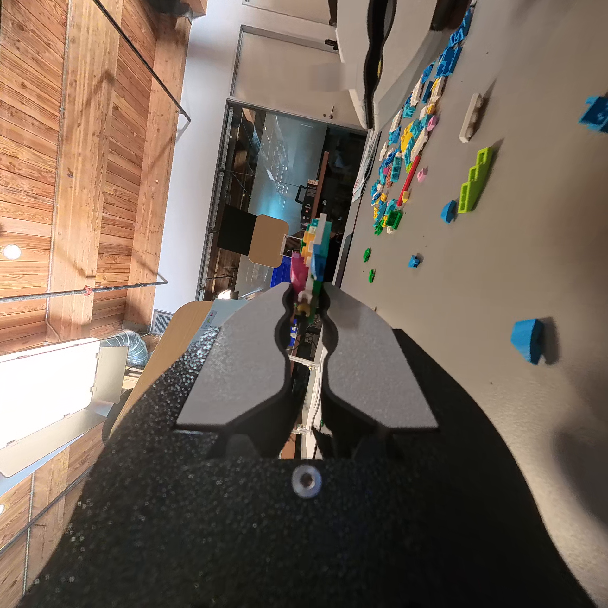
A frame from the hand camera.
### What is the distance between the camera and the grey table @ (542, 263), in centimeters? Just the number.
9.3

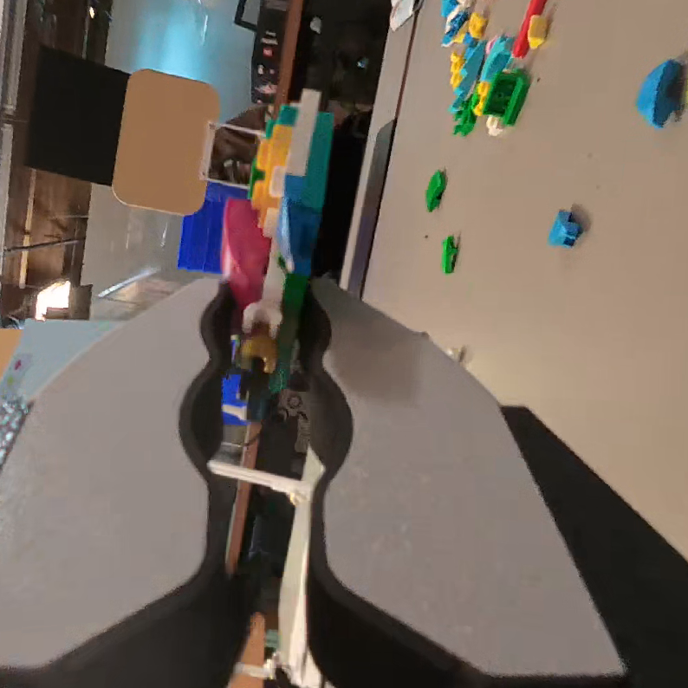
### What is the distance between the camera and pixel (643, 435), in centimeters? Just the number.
15.2

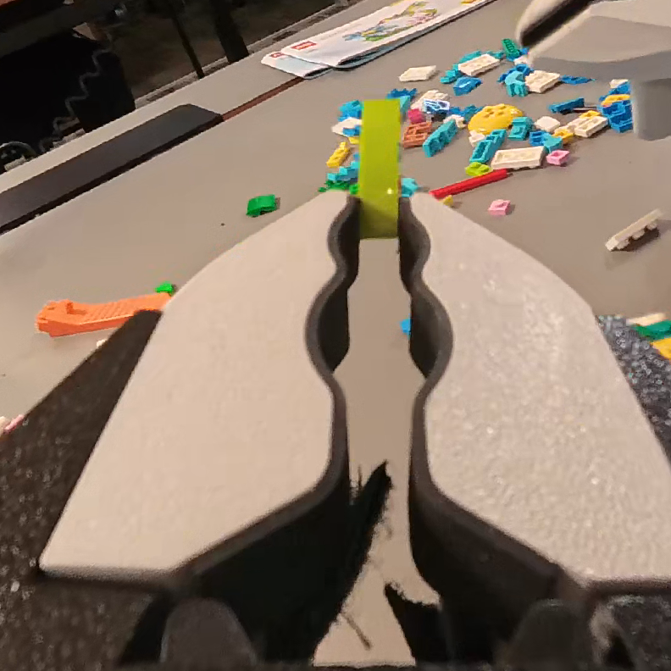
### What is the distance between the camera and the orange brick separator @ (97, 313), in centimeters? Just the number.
35.1

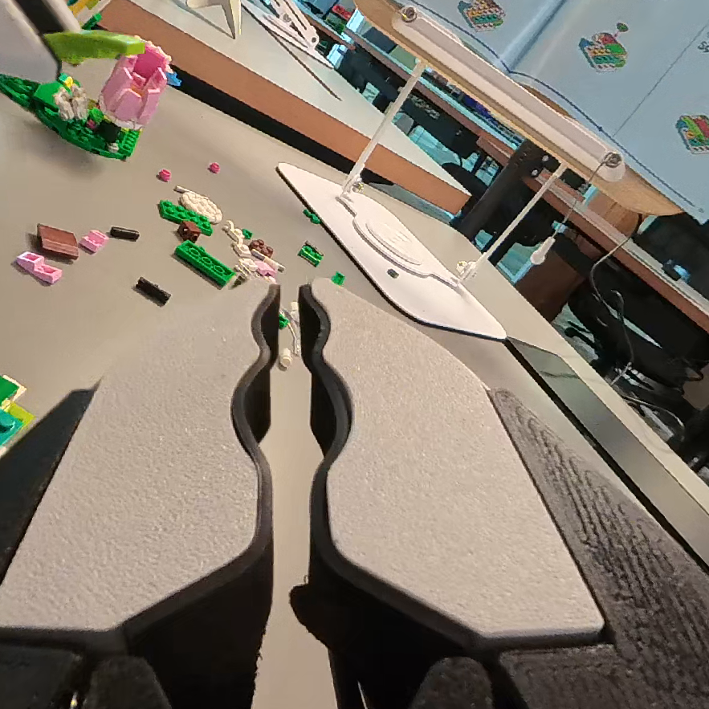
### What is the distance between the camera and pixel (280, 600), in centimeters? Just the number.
20.4

